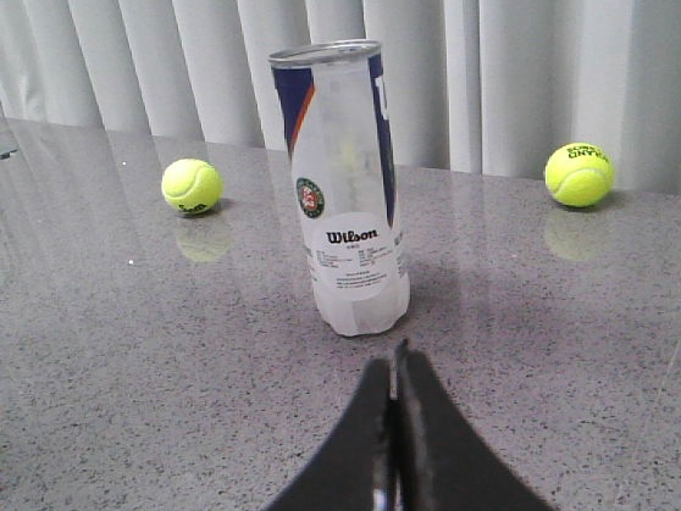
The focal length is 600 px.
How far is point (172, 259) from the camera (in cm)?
62.5
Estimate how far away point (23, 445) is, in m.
0.39
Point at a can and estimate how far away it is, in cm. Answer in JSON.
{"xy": [330, 84], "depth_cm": 36.3}
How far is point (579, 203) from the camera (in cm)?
62.6
